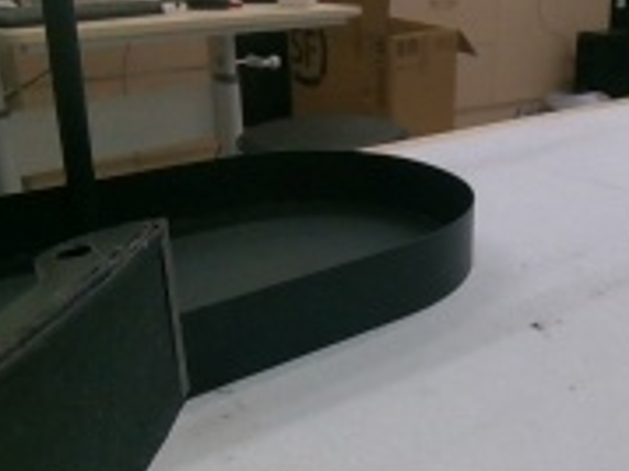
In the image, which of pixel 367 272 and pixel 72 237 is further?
pixel 72 237

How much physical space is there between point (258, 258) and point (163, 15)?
1.354 m

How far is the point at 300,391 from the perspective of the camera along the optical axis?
25.4 centimetres

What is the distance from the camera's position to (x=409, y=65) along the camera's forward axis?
7.561 ft

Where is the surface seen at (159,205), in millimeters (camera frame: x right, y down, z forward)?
(-73, -15, 396)

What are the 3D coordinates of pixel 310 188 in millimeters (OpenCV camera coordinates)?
(0, -26, 422)

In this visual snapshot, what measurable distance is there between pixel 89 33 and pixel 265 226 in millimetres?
1134

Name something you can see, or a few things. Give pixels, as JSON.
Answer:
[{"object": "black oval tray", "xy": [426, 226]}]

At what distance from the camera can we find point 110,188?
38.0cm

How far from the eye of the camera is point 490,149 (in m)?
0.522

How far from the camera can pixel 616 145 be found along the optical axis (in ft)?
1.713

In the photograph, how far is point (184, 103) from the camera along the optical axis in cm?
207.3

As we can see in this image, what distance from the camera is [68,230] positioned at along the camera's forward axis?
373mm

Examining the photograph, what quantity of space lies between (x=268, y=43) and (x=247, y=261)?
7.323 ft

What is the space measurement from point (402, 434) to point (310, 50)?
2380 millimetres

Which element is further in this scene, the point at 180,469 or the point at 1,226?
the point at 1,226

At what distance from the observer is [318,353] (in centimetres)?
27.6

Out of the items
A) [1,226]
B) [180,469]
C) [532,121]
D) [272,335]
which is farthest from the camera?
[532,121]
